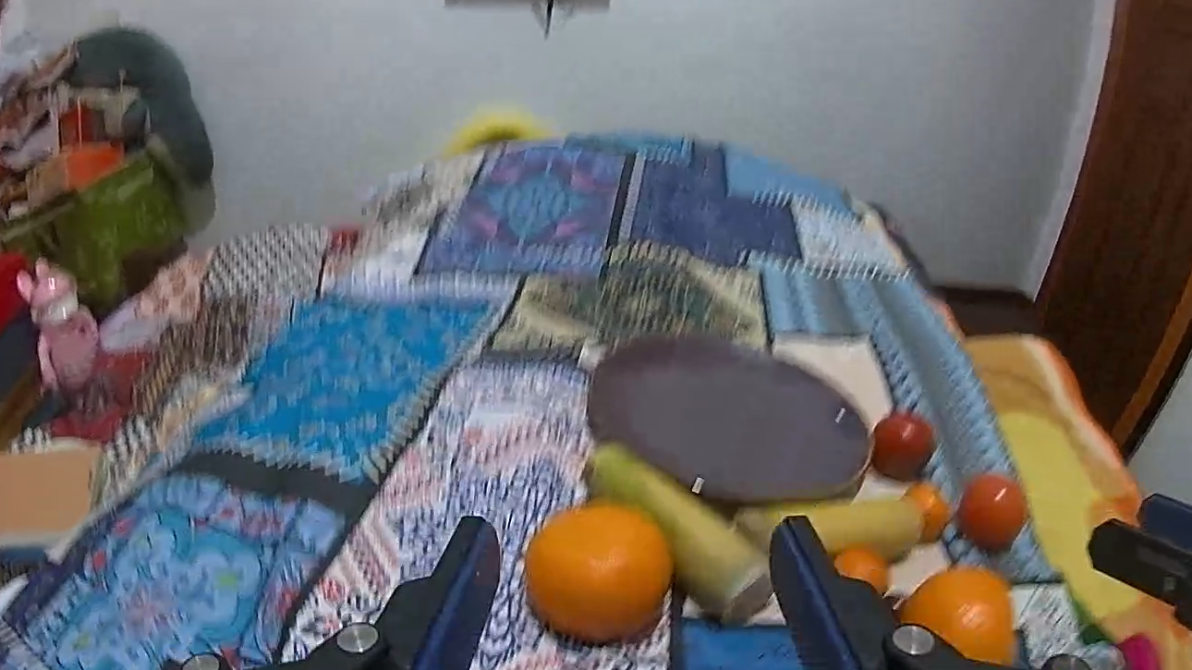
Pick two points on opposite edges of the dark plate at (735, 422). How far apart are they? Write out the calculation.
True size ≈ 18.8 cm
Opposite edges: (591, 385), (868, 462)
Size in the image = √((868 - 591)² + (462 - 385)²) = 288 px
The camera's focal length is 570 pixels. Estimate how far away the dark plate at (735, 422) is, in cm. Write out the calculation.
Depth = focal length · true size / size in the image = 570 · 18.8 / 288 = 37.2 cm
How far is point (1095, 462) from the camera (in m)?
0.362
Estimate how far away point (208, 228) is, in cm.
128.6
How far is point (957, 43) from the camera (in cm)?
138.5
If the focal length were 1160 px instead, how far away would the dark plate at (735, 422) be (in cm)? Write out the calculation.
Depth = focal length · true size / size in the image = 1160 · 18.8 / 288 = 75.7 cm
